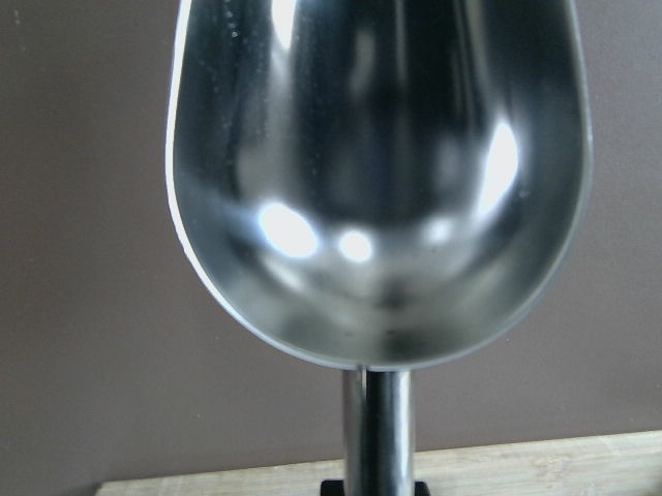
point (87, 310) observed depth - 23.2cm
camera depth of point (345, 390) - 11.0cm
distance from camera to point (233, 146) - 13.1cm
more remote of point (458, 340) and point (419, 380) - point (419, 380)
Euclidean distance point (87, 310) to point (458, 340) - 18.6cm
point (281, 369) depth value - 24.8cm
d(point (419, 380), point (345, 390)) - 15.6cm
distance from camera to point (492, 112) - 13.5cm
